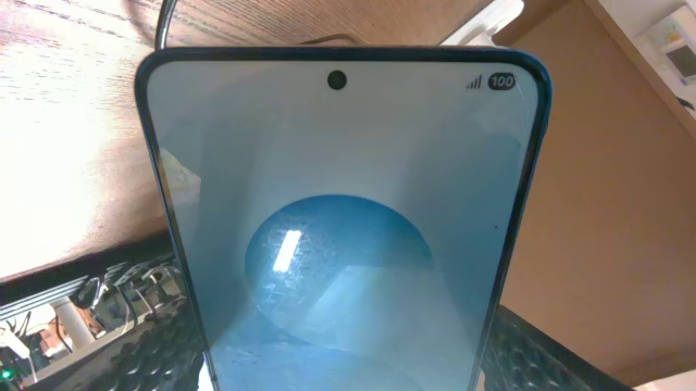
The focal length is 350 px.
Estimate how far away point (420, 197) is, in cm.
7.4
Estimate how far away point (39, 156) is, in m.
0.210
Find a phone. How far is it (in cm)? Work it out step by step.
Location: (344, 155)
Endpoints: (169, 218), (520, 218)
Size in the image = 520 - 169 = 351 px
Physical size ≈ 7.7 cm
Depth = focal length * physical size / size in the image = 350 * 7.7 / 351 = 7.7 cm
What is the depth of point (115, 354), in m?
0.063
